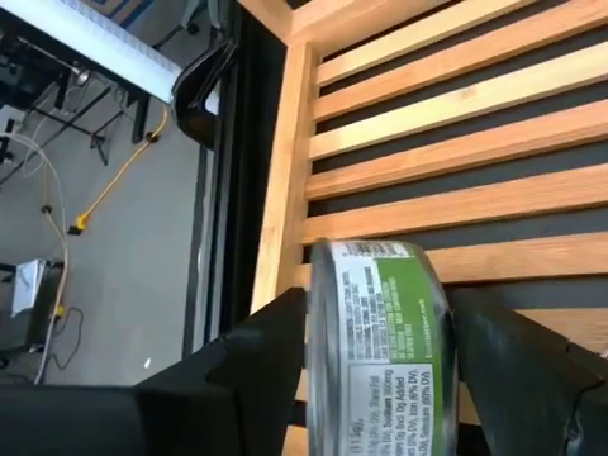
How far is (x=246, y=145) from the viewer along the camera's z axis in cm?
28.4

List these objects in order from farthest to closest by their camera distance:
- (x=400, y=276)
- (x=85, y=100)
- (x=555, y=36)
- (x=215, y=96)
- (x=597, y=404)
(x=85, y=100) > (x=215, y=96) > (x=555, y=36) > (x=400, y=276) > (x=597, y=404)

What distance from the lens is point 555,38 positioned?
169 millimetres

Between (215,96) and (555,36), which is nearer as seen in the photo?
(555,36)

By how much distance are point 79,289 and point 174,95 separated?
2453 millimetres

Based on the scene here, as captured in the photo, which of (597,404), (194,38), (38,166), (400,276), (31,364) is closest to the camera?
(597,404)

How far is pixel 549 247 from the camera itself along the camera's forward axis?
0.145 m

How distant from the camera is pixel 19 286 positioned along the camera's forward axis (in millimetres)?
2626

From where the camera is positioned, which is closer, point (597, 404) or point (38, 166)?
point (597, 404)

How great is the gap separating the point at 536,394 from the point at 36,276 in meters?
2.947

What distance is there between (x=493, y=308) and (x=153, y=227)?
7.000 ft

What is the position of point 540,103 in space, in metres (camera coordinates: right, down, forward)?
(0.102, -0.054, 0.167)

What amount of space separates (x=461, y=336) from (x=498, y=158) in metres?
0.106

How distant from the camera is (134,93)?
2.659 m

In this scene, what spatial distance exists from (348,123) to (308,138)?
0.026 metres

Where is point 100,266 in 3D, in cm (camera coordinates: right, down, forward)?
(-108.9, 20.9, 233.3)

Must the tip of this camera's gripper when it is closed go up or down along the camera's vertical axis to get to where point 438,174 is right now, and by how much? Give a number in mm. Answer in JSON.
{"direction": "up", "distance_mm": 46}

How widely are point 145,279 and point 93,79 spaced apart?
2013mm

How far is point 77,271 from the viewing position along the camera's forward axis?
98.83 inches

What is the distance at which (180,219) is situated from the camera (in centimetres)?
193.8

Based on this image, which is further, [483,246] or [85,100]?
[85,100]

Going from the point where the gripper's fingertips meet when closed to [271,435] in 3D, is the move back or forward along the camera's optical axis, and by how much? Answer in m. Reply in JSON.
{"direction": "back", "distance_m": 0.034}

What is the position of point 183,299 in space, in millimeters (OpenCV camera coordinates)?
(-493, 296, 1751)

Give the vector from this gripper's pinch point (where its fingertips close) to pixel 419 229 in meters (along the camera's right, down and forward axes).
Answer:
(0.032, -0.019, 0.079)

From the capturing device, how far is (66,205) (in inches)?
115.35

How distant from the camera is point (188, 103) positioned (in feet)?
1.046

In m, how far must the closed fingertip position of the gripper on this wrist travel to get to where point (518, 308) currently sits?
0.074
